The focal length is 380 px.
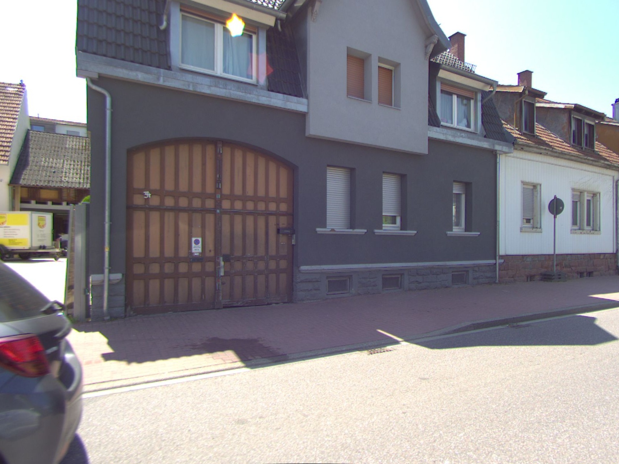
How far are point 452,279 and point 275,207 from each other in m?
6.33

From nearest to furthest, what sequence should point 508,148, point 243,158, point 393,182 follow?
point 243,158, point 393,182, point 508,148

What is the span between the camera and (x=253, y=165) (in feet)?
28.3

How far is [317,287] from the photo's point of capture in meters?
9.18

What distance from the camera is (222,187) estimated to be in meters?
8.28

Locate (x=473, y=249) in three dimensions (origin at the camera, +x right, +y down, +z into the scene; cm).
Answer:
(522, 54, 1212)

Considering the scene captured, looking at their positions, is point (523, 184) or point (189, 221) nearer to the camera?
point (189, 221)

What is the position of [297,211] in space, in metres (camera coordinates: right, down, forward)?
(-0.29, -0.45, 8.85)

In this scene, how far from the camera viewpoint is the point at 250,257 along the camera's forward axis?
8578 mm

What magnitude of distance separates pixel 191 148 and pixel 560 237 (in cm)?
1413

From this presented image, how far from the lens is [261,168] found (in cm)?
870

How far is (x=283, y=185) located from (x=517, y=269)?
942cm

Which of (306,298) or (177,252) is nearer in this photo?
(177,252)

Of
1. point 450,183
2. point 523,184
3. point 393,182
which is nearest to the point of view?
point 393,182

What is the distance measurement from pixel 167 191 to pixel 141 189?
49 cm

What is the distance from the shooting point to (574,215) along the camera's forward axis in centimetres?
1577

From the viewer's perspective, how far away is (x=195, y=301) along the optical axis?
7939mm

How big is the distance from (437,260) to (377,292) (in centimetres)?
258

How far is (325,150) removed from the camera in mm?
9218

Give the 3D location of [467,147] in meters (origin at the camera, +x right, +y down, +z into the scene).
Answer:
(4.99, -2.54, 11.98)

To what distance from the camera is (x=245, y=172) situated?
337 inches

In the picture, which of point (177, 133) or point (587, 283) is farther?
point (587, 283)

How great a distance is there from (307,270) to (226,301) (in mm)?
2017
